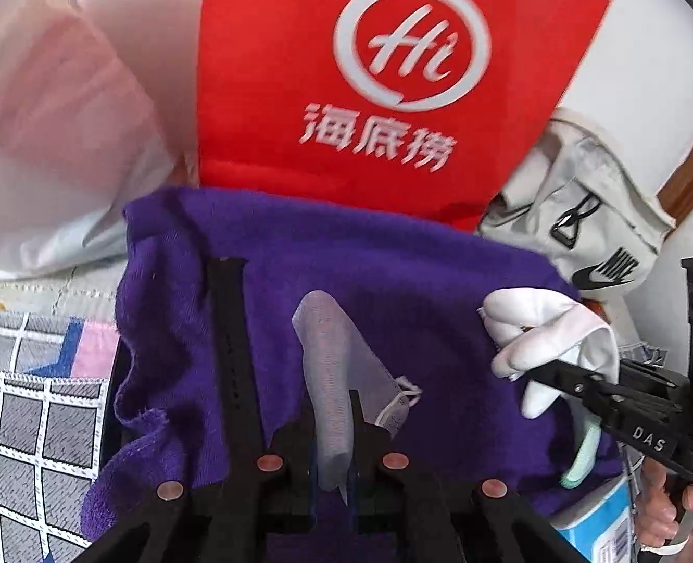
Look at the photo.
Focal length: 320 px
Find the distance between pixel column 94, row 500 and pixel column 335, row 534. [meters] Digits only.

0.107

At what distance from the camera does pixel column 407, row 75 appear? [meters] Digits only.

0.150

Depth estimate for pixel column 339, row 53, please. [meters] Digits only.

0.137

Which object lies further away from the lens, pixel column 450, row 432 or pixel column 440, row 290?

pixel column 440, row 290

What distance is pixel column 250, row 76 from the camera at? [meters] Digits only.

0.144

